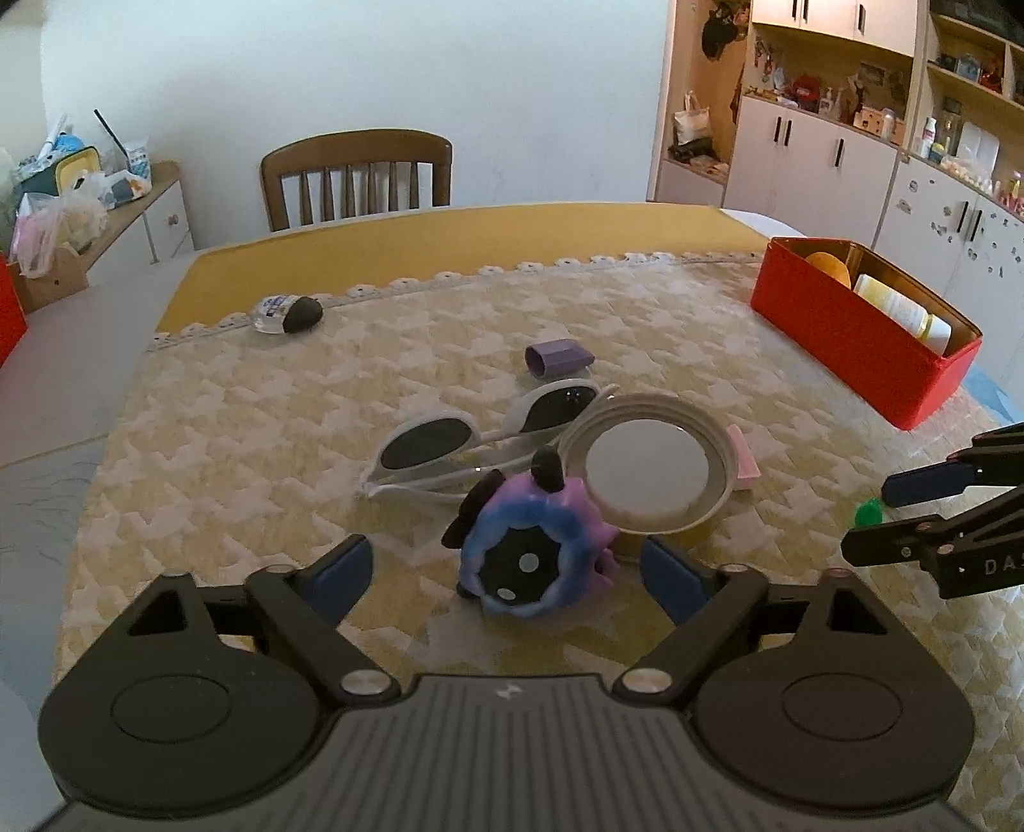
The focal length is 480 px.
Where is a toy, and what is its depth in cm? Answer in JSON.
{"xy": [531, 536], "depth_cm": 13.9}
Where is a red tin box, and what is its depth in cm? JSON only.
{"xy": [865, 347], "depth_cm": 26.8}
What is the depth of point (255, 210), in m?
0.939
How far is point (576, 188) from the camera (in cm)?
122.8
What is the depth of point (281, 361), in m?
0.279
